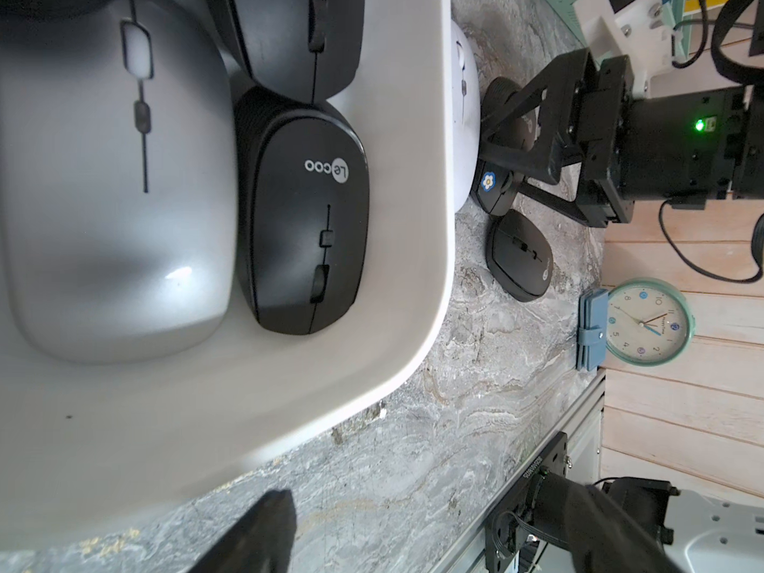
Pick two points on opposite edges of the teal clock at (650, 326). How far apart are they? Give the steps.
Actual size ≈ 12.3 cm
Opposite edges: (650, 278), (650, 365)
Size in the image = 365 - 278 = 87 px
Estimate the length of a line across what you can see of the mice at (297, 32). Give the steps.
Actual size ≈ 4.8 cm
Opposite edges: (219, 32), (362, 32)
Size in the image = 362 - 219 = 143 px
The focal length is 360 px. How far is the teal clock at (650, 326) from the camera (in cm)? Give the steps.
Depth = focal length * actual size / size in the image = 360 * 12.3 / 87 = 50.9 cm
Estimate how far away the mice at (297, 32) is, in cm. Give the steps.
Depth = focal length * actual size / size in the image = 360 * 4.8 / 143 = 12.1 cm
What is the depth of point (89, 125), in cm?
9.5
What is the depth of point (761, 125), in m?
0.175
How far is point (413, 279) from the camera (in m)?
0.164
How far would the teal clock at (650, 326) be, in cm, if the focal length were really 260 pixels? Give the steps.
Depth = focal length * actual size / size in the image = 260 * 12.3 / 87 = 36.8 cm
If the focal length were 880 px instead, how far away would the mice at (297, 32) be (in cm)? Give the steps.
Depth = focal length * actual size / size in the image = 880 * 4.8 / 143 = 29.5 cm
